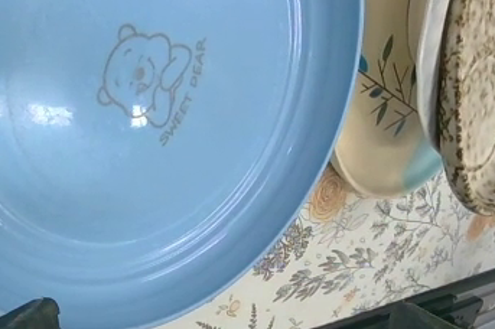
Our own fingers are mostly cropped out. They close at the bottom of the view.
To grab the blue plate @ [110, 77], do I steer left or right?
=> left
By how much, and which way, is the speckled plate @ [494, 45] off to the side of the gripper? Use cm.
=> right: 14.7
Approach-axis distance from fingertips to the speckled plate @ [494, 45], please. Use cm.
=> 20.3
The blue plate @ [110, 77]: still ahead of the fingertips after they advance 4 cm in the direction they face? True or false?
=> True.
